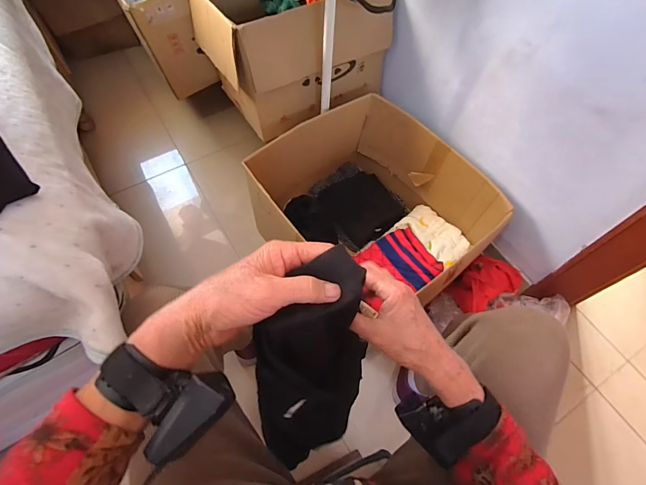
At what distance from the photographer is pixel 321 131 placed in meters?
0.956

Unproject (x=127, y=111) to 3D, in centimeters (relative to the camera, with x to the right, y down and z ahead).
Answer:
(-78.4, -52.5, 146.6)

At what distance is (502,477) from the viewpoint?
1.028ft

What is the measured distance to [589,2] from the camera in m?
0.553

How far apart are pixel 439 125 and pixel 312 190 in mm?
399

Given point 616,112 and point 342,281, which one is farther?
point 616,112

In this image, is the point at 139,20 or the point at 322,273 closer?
the point at 322,273

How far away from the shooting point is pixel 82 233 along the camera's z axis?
1.329 feet

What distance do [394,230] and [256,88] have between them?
1.606 ft

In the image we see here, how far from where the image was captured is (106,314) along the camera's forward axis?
394mm

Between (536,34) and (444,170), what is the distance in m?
0.331

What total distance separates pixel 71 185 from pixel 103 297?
0.158m

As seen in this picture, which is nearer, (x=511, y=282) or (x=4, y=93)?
(x=4, y=93)

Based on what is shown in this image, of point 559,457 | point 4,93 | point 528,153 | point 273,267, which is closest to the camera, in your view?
point 273,267

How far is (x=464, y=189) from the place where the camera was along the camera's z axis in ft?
2.914

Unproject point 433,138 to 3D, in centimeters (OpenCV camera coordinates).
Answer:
(26.7, -25.1, 88.5)

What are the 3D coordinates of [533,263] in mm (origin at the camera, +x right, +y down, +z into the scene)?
(495, 50, 860)

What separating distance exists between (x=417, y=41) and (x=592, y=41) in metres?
0.383

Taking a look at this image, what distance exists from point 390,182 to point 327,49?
1.393ft

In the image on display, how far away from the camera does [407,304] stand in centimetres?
35.7

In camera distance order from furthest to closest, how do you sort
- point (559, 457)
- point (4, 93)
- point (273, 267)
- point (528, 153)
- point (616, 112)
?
point (559, 457) → point (528, 153) → point (616, 112) → point (4, 93) → point (273, 267)

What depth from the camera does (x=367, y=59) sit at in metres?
0.937

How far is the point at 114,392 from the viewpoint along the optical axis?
9.84 inches
